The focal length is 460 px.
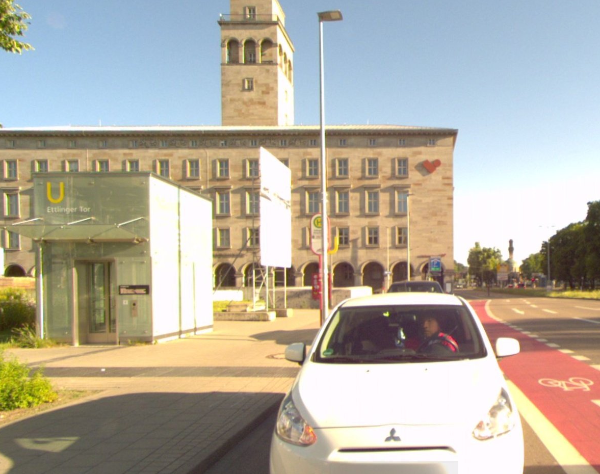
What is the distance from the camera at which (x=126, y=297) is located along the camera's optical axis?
12.9 m

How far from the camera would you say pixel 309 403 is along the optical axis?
3117mm

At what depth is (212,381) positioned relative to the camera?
8.17 metres

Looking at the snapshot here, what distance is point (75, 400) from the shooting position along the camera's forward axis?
755 centimetres

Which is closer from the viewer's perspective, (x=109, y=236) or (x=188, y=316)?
(x=109, y=236)

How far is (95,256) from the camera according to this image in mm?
13129

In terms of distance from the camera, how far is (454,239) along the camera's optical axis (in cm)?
5336

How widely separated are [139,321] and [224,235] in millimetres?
48882

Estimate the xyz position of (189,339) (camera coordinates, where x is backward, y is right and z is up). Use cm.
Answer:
(-1431, -289, -296)

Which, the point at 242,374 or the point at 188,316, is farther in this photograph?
the point at 188,316

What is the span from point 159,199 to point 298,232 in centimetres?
4515

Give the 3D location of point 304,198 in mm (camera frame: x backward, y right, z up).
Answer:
(-58633, 1178, 4576)

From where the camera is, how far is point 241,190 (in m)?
60.7

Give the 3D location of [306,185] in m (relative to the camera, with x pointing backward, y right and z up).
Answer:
(-58.39, 1.49, 5.96)

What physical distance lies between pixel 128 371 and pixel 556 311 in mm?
19296

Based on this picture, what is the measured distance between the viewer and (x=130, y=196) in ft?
42.7

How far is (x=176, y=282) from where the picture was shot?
13.9 m

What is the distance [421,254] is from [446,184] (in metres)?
8.93

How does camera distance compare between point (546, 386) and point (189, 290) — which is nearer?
point (546, 386)

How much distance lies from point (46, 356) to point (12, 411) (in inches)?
247

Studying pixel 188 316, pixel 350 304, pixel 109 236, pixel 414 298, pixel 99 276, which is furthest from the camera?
pixel 350 304

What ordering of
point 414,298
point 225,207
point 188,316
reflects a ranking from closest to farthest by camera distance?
1. point 414,298
2. point 188,316
3. point 225,207

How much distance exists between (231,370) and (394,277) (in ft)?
156
